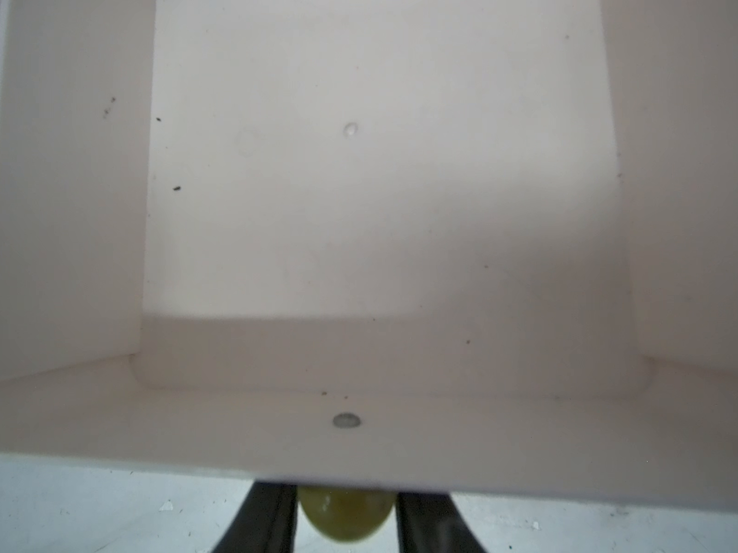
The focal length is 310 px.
Measured from the camera, the spot at column 206, row 517 is 18.2cm away.
The distance from the camera to the yellow-green knob at column 343, row 519 is 7.7cm.
The straight-line distance between the yellow-green knob at column 343, row 519 and the spot at column 490, row 67 is 14.7cm.
A string stretched from the spot at column 619, row 385 to the spot at column 181, row 464 would measure 13.2cm.
